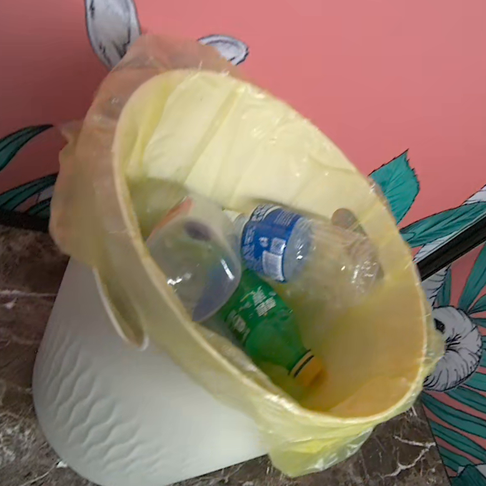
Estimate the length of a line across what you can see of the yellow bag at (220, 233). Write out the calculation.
True size ≈ 24.8 cm
Edges: (85, 119), (415, 397)
Size in the image = √((415 − 85)² + (397 − 119)²) = 431 px
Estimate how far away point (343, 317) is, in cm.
41.3
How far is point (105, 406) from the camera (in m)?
0.287
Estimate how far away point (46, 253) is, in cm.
49.5
